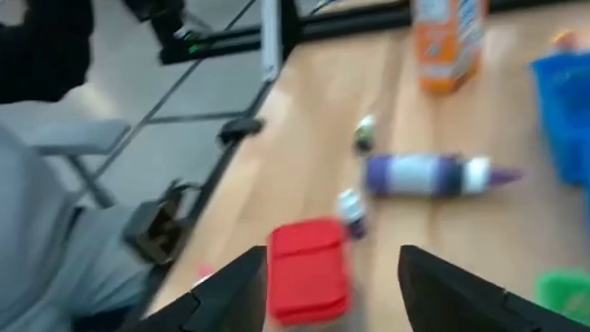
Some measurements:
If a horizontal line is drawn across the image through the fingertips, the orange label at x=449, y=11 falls above it.
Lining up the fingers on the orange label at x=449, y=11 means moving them 13.6 cm right and 10.0 cm up.
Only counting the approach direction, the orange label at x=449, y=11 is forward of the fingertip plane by 29.5 cm.
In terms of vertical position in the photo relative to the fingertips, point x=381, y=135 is further up.
